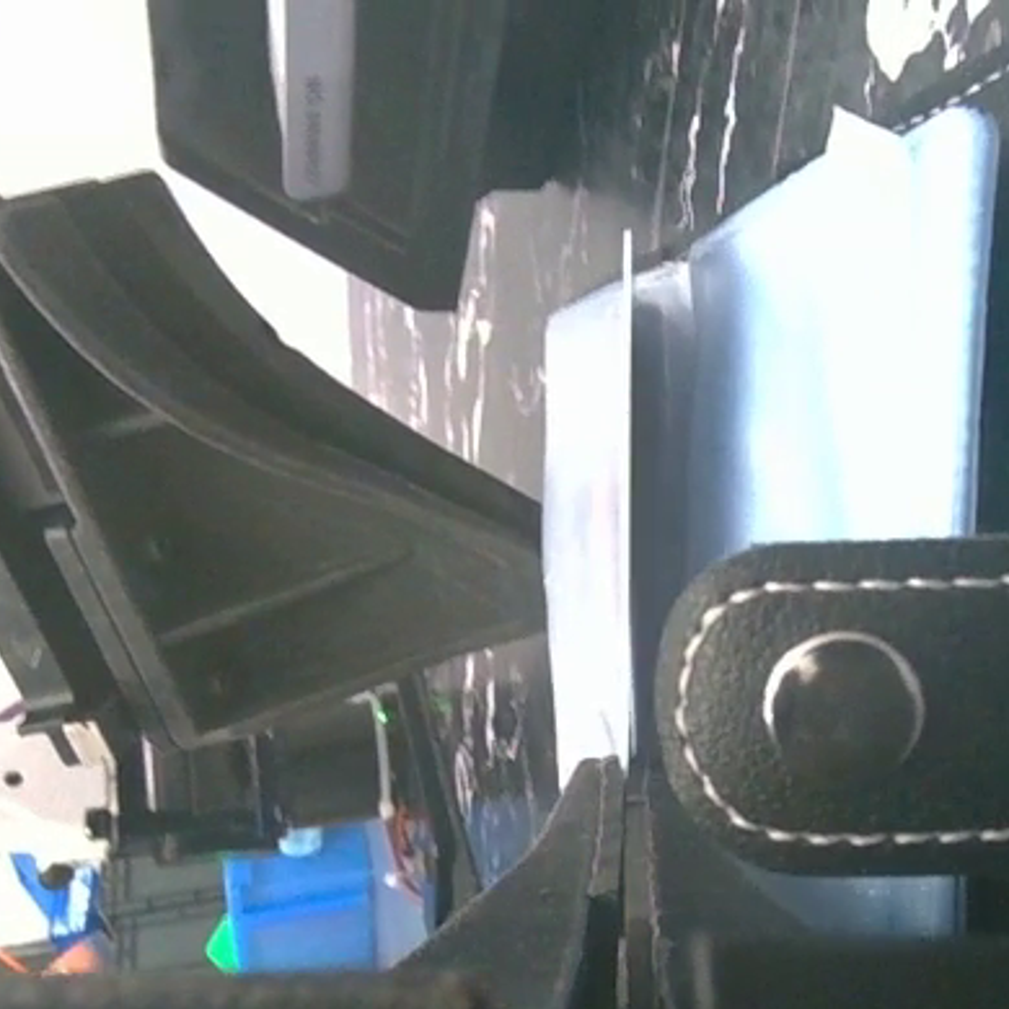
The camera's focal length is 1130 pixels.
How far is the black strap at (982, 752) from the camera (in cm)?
7.5
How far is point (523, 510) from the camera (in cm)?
22.7
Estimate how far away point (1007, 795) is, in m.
0.07
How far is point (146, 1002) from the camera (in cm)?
3.3
